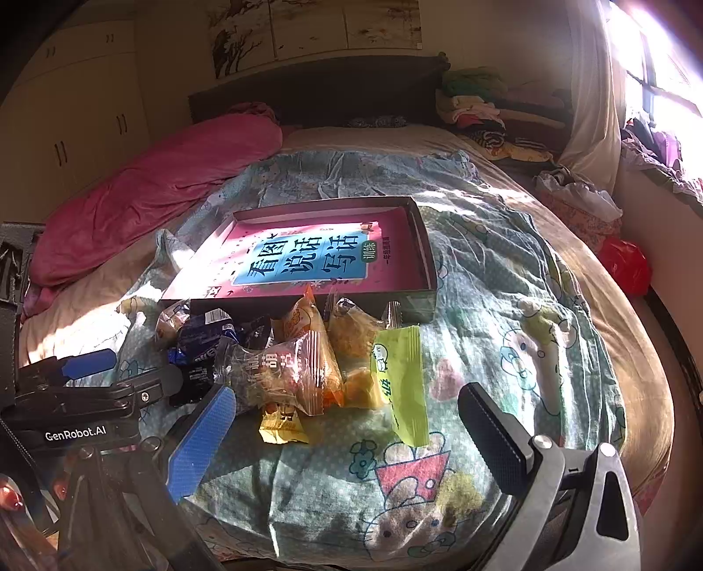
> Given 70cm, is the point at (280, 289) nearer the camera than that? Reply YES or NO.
YES
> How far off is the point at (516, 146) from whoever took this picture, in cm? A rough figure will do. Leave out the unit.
116
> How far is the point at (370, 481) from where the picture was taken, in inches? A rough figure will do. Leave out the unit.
6
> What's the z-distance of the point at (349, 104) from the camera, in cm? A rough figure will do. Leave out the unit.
158
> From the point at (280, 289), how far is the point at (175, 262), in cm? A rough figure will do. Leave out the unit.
19
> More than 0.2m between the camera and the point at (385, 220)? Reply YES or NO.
YES
